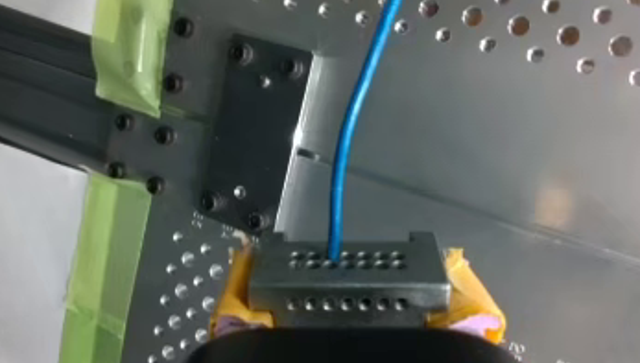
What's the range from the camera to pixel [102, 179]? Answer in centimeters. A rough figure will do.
Pixel [102, 179] sits about 34 cm away.
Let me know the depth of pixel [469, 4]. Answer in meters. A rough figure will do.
Pixel [469, 4] sits about 0.24 m away.
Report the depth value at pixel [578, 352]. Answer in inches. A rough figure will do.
Roughly 9 in.
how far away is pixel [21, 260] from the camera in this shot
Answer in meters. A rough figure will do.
Maybe 0.38 m.
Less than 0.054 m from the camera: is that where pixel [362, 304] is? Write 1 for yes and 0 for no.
0
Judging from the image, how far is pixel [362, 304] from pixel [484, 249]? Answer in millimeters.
149 mm or so.
